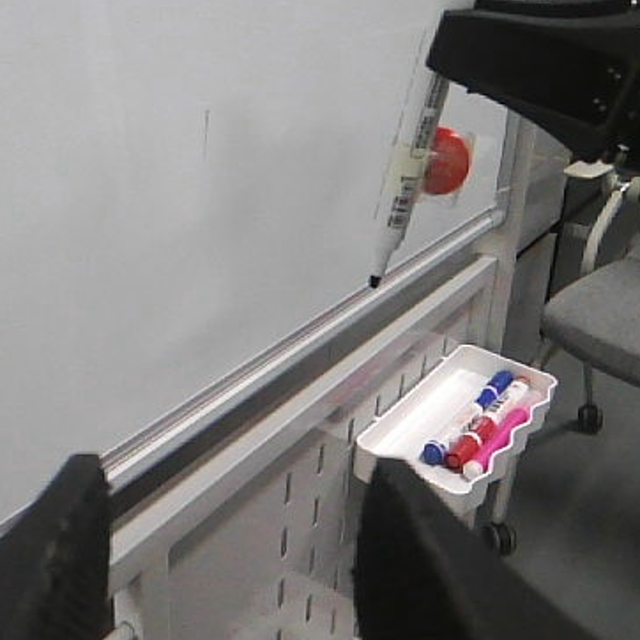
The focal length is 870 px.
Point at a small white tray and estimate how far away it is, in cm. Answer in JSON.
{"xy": [421, 414], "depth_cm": 68.2}
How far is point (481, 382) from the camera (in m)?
0.73
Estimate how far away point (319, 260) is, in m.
0.50
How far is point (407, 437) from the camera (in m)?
0.65
